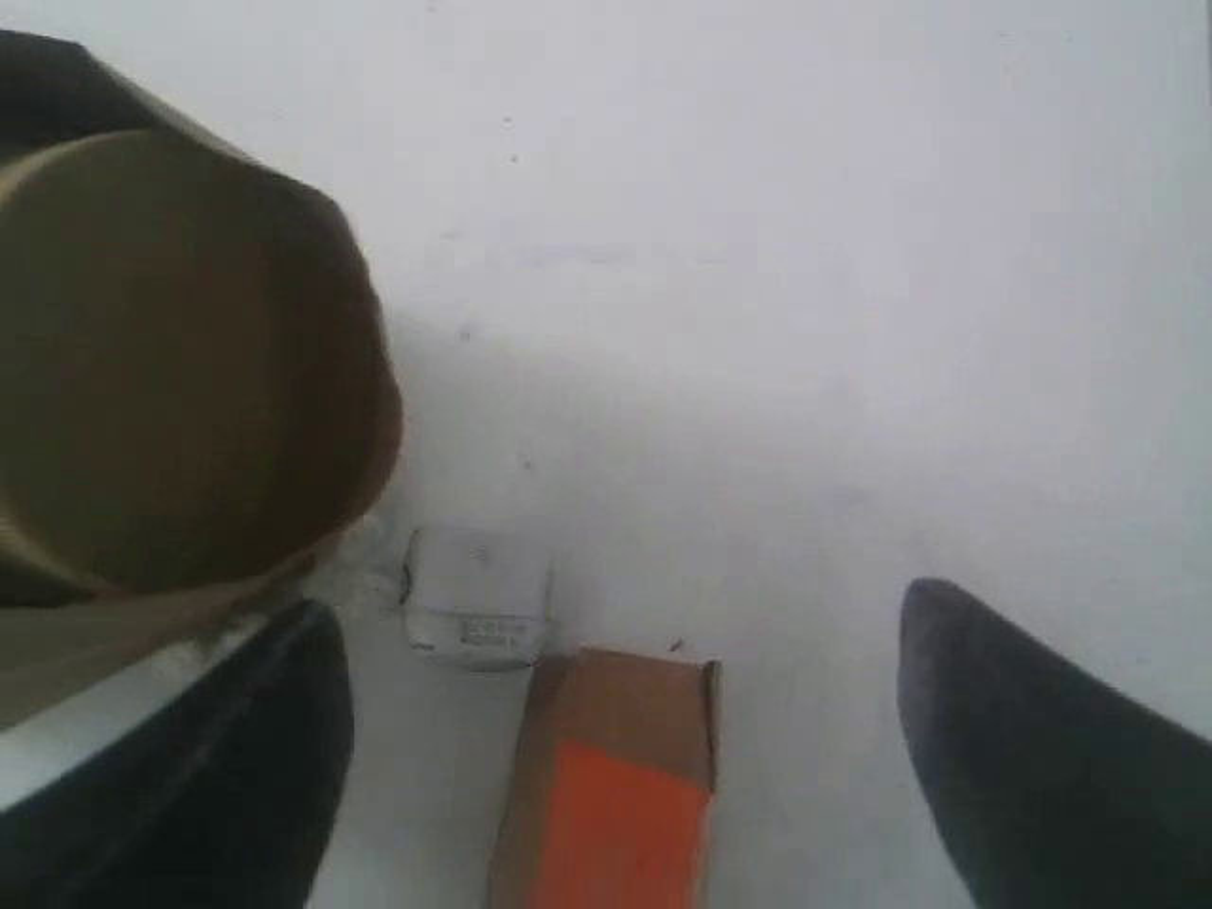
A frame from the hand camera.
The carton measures 4.7 cm across.
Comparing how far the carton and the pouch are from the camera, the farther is the carton.
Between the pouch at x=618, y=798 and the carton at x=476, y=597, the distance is 7.9 cm.
